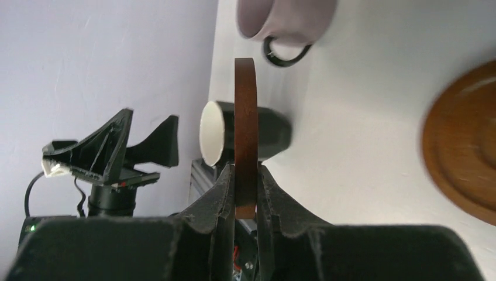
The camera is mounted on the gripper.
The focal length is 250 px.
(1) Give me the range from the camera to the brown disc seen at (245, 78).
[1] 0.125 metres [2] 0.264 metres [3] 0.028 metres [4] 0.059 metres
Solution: [1]
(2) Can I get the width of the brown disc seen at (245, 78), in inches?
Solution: 0.4 inches.
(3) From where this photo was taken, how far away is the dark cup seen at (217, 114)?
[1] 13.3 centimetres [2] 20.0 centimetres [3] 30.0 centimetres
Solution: [3]
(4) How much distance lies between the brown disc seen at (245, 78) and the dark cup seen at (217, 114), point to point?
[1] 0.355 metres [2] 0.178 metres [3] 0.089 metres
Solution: [2]
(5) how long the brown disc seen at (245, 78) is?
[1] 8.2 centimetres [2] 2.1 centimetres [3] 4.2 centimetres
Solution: [1]
